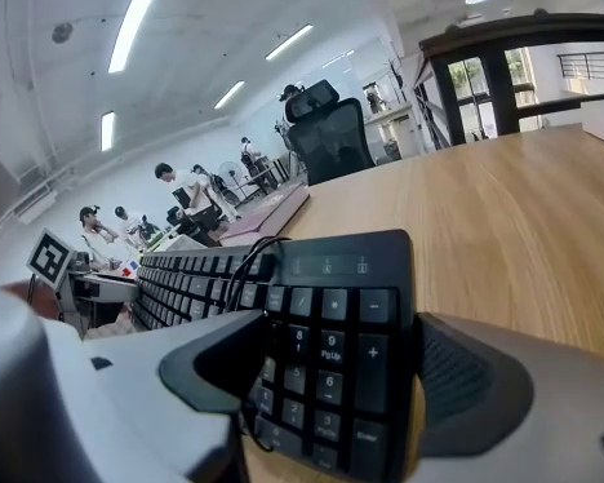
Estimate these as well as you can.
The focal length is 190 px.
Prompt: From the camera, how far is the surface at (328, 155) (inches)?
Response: I'd say 45.8 in.

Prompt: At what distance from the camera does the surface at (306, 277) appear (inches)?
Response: It's about 4.7 in away.

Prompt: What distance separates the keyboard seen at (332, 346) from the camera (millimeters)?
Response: 100 mm.

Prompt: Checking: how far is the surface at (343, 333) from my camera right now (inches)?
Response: It's roughly 3.9 in from the lens.

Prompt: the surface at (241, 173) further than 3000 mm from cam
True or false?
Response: true

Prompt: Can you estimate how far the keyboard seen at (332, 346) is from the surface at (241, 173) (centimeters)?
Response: Estimated: 648.8 cm.

